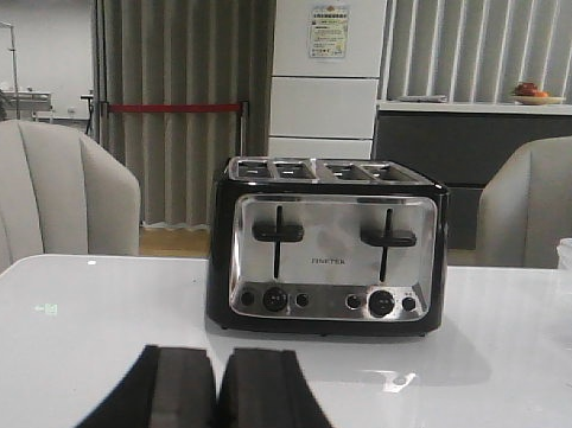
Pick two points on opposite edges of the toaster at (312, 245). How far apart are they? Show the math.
Physical size ≈ 25.2 cm
Opposite edges: (211, 241), (445, 251)
Size in the image = √((445 - 211)² + (251 - 241)²) = 234 px
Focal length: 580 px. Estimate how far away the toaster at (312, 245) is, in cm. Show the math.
Distance from the camera = focal length × physical size / size in the image = 580 × 25.2 / 234 = 62.5 cm
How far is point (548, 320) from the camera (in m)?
0.724
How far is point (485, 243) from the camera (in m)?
1.659
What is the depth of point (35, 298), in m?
0.757
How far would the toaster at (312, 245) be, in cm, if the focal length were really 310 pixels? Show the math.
Distance from the camera = focal length × physical size / size in the image = 310 × 25.2 / 234 = 33.4 cm
